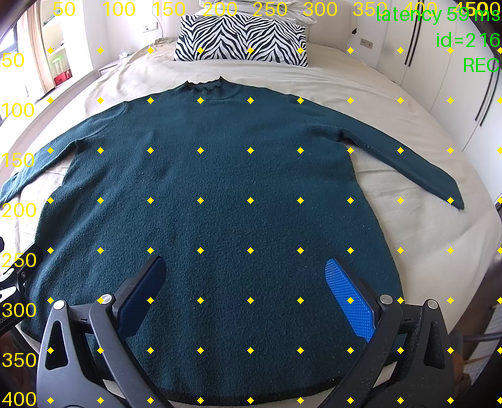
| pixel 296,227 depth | 7 inches. |
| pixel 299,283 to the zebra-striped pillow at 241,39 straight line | 29 inches. |
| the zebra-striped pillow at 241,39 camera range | 20 inches. |
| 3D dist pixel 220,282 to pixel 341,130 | 12 inches. |
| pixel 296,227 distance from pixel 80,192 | 10 inches. |
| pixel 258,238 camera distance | 7 inches. |
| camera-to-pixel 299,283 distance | 6 inches. |
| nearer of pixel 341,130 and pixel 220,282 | Pixel 220,282. |
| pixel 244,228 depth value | 7 inches. |
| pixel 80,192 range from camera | 7 inches. |
